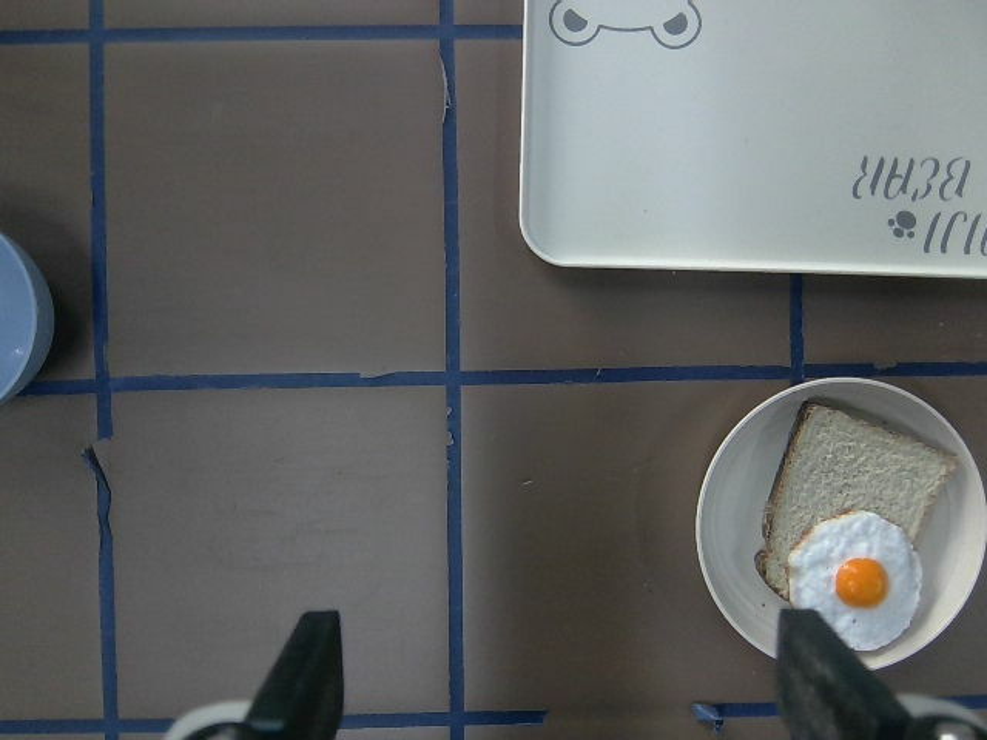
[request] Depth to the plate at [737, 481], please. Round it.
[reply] It's 0.49 meters away.
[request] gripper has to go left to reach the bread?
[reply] no
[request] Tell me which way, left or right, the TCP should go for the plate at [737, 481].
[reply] That's right.
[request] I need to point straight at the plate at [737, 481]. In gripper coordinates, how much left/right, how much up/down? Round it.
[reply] Move the gripper 0.15 meters to the right and 0.05 meters down.
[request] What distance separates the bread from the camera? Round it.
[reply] Looks like 0.48 meters.
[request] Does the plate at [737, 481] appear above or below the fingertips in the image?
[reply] In the image, the plate at [737, 481] is above the fingertips.
